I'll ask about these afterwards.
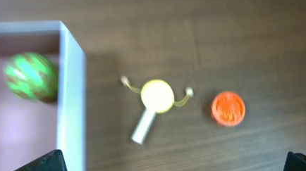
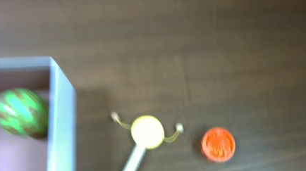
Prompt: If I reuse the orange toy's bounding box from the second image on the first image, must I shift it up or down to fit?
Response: Up

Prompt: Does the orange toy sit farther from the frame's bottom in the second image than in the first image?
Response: No

